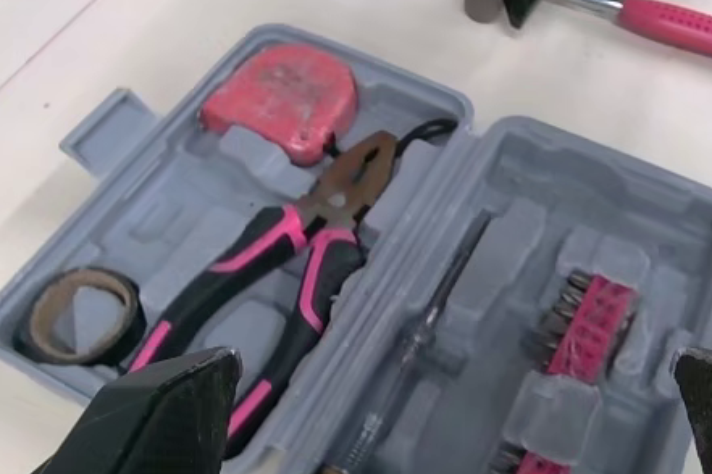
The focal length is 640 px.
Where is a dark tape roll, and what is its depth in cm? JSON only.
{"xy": [39, 344], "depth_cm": 23.3}
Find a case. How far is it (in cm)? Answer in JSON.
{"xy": [573, 203], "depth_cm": 27.4}
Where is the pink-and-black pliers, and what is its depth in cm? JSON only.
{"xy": [320, 224], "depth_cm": 26.5}
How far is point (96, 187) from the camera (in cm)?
26.0
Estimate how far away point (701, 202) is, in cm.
27.1
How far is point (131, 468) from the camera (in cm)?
6.4
